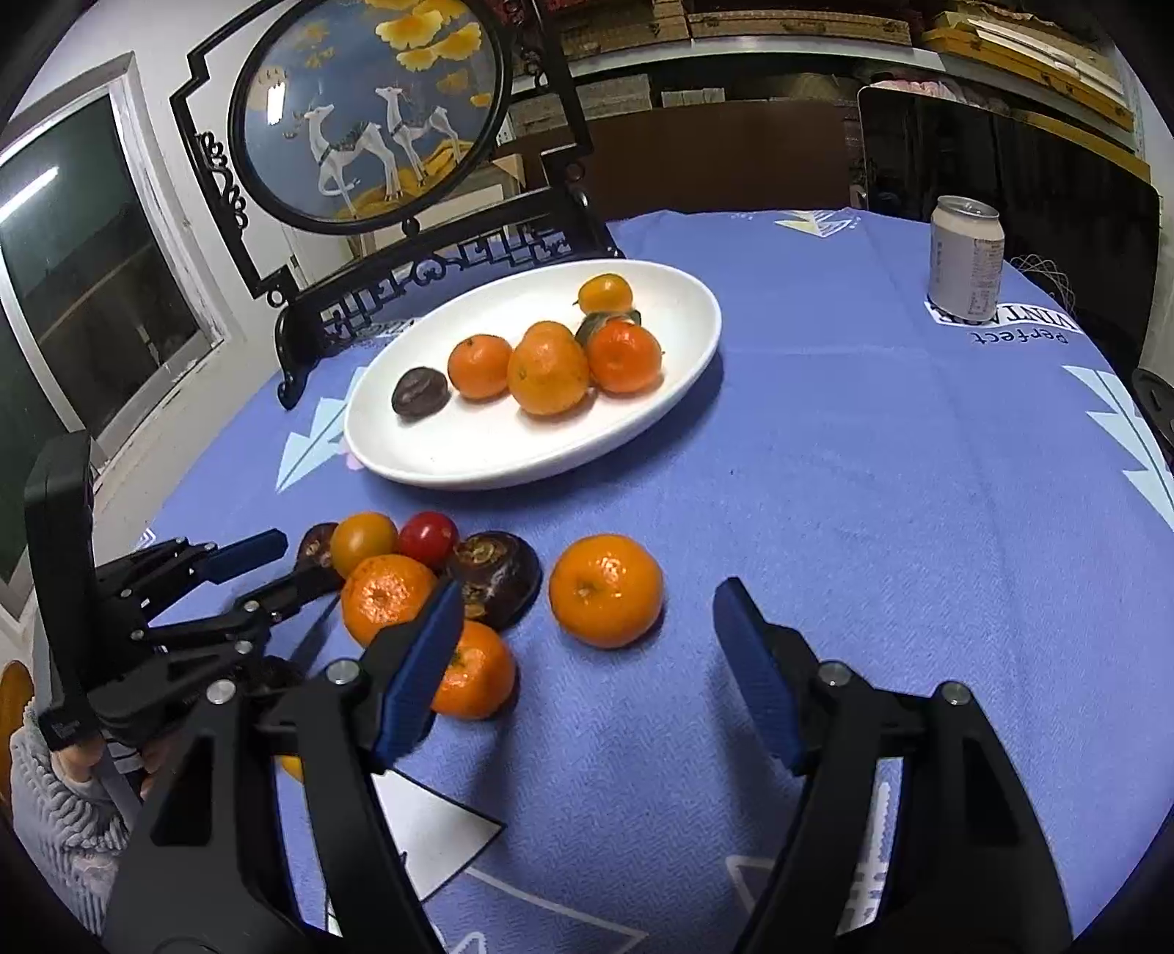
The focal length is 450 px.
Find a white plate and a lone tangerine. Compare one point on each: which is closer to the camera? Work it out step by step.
White plate: pixel (690, 307), depth ~ 27.8 cm
Lone tangerine: pixel (607, 590), depth ~ 14.3 cm
Compare the depths: 14.3 < 27.8
Answer: lone tangerine
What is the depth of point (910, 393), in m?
0.210
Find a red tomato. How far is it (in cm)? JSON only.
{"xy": [428, 535], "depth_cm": 19.1}
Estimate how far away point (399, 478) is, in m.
0.206
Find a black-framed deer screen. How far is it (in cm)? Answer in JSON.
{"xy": [374, 111], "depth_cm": 30.1}
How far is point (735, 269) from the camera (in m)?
0.364
